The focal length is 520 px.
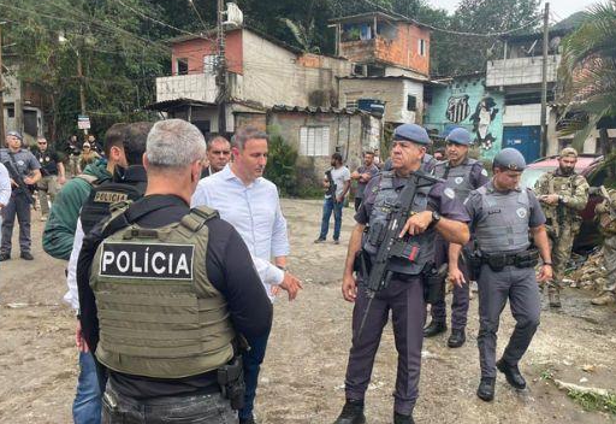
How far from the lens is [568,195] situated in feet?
20.4

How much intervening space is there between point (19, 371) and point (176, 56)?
26.6m

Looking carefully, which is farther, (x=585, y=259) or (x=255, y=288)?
(x=585, y=259)

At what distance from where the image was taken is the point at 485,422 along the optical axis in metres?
3.54

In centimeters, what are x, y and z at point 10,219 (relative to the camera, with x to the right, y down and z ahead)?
(-448, 12, 799)

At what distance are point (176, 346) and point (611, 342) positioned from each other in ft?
16.9

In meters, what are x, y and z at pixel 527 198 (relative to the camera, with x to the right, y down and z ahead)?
(1.79, -0.11, 4.19)

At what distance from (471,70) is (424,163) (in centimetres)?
4206

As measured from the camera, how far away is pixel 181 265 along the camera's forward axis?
5.46ft

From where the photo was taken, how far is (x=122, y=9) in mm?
25517

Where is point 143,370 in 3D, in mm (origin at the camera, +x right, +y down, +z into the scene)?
(-546, 527, 1738)

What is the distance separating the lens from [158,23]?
27946 mm

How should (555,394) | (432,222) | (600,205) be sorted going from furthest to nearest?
(600,205)
(555,394)
(432,222)

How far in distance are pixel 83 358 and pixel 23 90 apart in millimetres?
26711

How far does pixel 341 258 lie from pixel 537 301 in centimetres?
518

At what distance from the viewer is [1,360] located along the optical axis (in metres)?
4.46

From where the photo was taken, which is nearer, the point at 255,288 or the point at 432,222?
the point at 255,288

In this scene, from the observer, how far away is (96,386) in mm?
2592

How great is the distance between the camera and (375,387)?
13.1 ft

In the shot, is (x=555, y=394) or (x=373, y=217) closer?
(x=373, y=217)

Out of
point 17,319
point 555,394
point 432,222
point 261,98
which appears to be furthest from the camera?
point 261,98

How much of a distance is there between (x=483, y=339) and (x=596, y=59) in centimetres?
628

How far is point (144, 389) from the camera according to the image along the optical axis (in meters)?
1.75
